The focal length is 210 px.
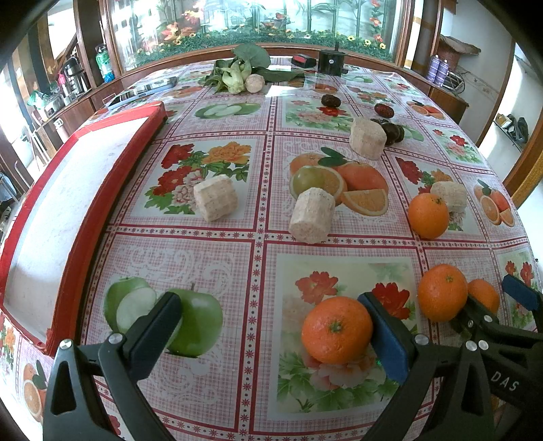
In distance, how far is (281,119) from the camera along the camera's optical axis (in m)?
0.215

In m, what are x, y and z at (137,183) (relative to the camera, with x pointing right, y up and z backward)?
(-0.125, 0.048, -0.166)

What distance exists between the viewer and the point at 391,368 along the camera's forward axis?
2.41 inches

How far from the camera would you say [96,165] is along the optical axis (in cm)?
18.8

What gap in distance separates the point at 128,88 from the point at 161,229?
0.573m

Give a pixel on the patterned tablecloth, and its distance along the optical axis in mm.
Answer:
(210, 258), 126 mm

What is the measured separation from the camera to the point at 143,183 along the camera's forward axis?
0.541ft

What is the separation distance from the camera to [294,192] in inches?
6.11

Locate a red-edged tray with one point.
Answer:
[72, 190]

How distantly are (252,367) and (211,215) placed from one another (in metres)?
0.094

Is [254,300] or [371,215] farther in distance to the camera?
[371,215]

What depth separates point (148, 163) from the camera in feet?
0.593

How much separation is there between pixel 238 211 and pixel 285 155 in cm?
7.4

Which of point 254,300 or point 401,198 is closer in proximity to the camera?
point 254,300

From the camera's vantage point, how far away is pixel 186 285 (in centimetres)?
11.7

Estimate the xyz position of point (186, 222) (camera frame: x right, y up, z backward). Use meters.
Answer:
(-0.058, 0.008, -0.141)

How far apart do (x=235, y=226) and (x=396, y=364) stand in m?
0.122

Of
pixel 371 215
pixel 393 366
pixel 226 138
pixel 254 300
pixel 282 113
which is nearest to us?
pixel 393 366

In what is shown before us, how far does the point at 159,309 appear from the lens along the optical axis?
0.087m
